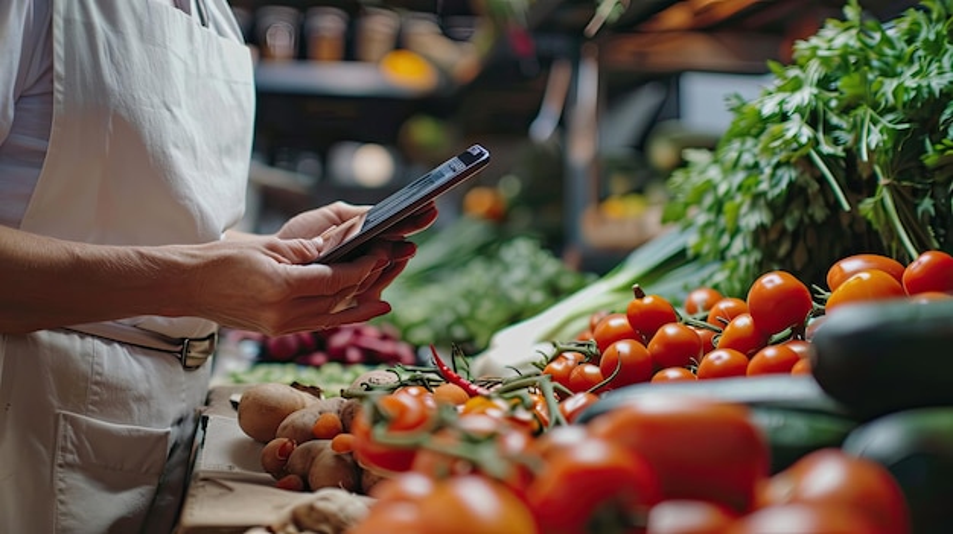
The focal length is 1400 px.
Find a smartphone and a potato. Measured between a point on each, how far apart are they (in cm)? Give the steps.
Smartphone: at (402, 204), depth ≈ 107.9 cm
Potato: at (270, 408), depth ≈ 109.8 cm
Gap in the image plane ≈ 19.1 cm
Depth gap = 109.8 - 107.9 = 1.9 cm
Straight-line distance = sqrt(gap in the image plane^2 + depth gap^2) = sqrt(19.1^2 + 1.9^2) = 19.2 cm
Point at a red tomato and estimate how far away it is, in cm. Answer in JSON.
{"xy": [691, 445], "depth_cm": 70.2}
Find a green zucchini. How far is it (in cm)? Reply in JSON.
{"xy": [768, 405], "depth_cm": 78.8}
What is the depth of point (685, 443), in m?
0.703
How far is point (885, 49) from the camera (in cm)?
127.2
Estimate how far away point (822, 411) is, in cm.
78.3
